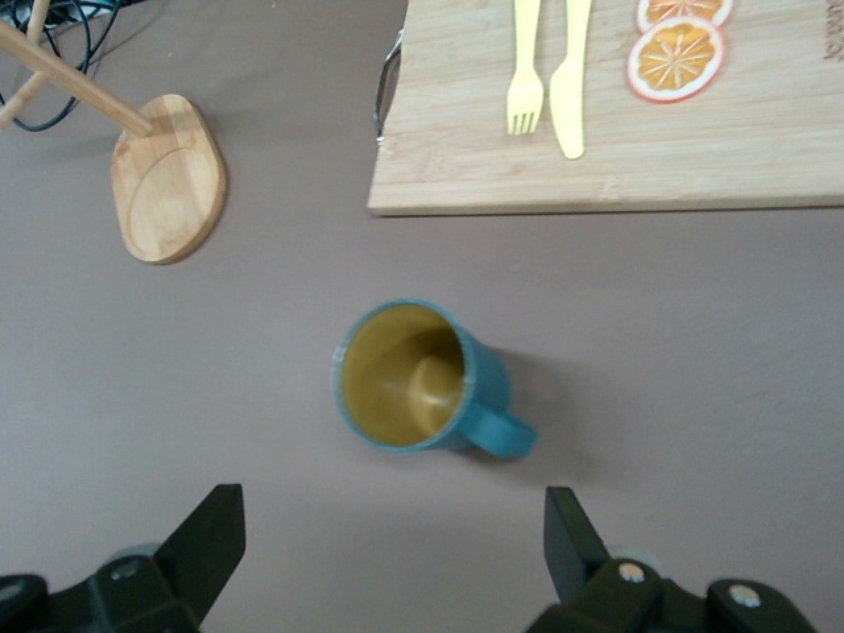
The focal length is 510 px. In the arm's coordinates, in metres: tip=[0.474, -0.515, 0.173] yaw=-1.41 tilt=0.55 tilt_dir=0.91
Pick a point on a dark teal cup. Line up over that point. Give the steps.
Dark teal cup: pixel (409, 376)
Spot straight below the gripper: (522, 497)
Gap right in the image ≈ -0.072 m
Gap up in the image ≈ 0.084 m
Image right, in the arm's axes = (cos(yaw), sin(yaw)) = (cos(-1.41), sin(-1.41)) = (0.160, -0.987)
Image up, in the arm's axes = (-sin(yaw), cos(yaw)) = (0.987, 0.160)
Move = gap right * image right + gap up * image up = -0.072 * (0.160, -0.987) + 0.084 * (0.987, 0.160) = (0.071, 0.085) m
New position = tip + move = (0.474, -0.515) + (0.071, 0.085) = (0.545, -0.430) m
Distance to move = sqrt(0.071^2 + 0.085^2) = 0.111 m
Lined up to begin with (within 0.02 m)? 0.111 >= 0.02, so no
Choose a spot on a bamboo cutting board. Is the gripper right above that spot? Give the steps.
Bamboo cutting board: pixel (739, 157)
Spot straight below the gripper: (522, 497)
Gap right in the image ≈ 0.154 m
Gap up in the image ≈ 0.196 m
Image right, in the arm's axes = (cos(yaw), sin(yaw)) = (cos(-1.41), sin(-1.41)) = (0.160, -0.987)
Image up, in the arm's axes = (-sin(yaw), cos(yaw)) = (0.987, 0.160)
Move = gap right * image right + gap up * image up = 0.154 * (0.160, -0.987) + 0.196 * (0.987, 0.160) = (0.218, -0.121) m
New position = tip + move = (0.474, -0.515) + (0.218, -0.121) = (0.692, -0.636) m
Distance to move = sqrt(0.218^2 + (-0.121)^2) = 0.249 m
Lined up (within 0.02 m)? 0.249 >= 0.02, so no
